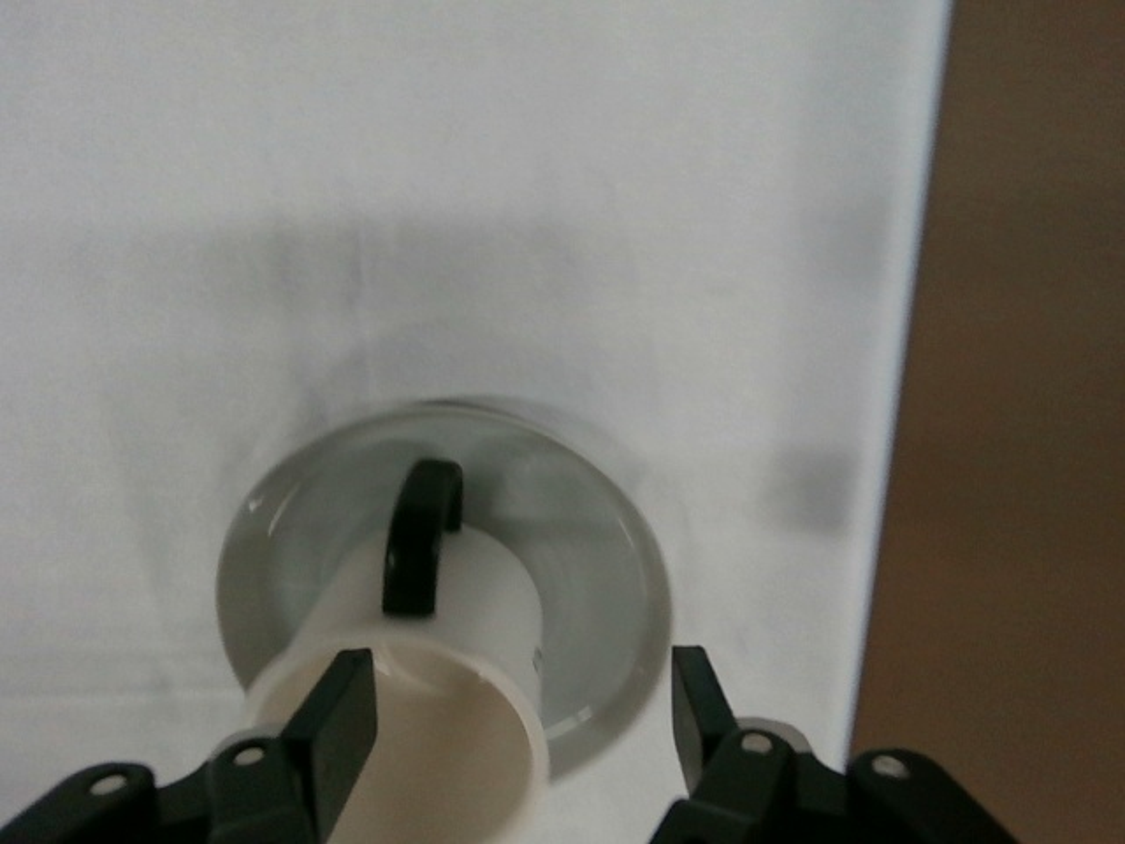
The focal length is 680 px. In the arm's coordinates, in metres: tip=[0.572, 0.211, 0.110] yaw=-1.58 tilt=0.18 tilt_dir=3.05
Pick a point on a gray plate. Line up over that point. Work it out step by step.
Gray plate: pixel (596, 547)
Where the gripper would land: (539, 500)
Gap right in the picture ~ 0.022 m
Gap up in the picture ~ -0.021 m
Picture right, in the arm's axes = (cos(yaw), sin(yaw)) = (cos(-1.58), sin(-1.58)) = (-0.009, -1.000)
Picture up, in the arm's axes = (-sin(yaw), cos(yaw)) = (1.000, -0.009)
Move = gap right * picture right + gap up * picture up = 0.022 * (-0.009, -1.000) + (-0.021) * (1.000, -0.009) = (-0.021, -0.022) m
New position = tip + move = (0.572, 0.211) + (-0.021, -0.022) = (0.551, 0.189) m
Length of the move = sqrt((-0.021)**2 + (-0.022)**2) = 0.030 m
Lined up already (within 0.02 m)? 0.030 >= 0.02, so no
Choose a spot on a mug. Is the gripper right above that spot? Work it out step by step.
Mug: pixel (477, 605)
Where the gripper would land: (539, 500)
Gap right in the picture ~ -0.020 m
Gap up in the picture ~ -0.021 m
Picture right, in the arm's axes = (cos(yaw), sin(yaw)) = (cos(-1.58), sin(-1.58)) = (-0.009, -1.000)
Picture up, in the arm's axes = (-sin(yaw), cos(yaw)) = (1.000, -0.009)
Move = gap right * picture right + gap up * picture up = -0.020 * (-0.009, -1.000) + (-0.021) * (1.000, -0.009) = (-0.021, 0.020) m
New position = tip + move = (0.572, 0.211) + (-0.021, 0.020) = (0.551, 0.231) m
Length of the move = sqrt((-0.021)**2 + 0.020**2) = 0.029 m
Lined up (within 0.02 m)? 0.029 >= 0.02, so no
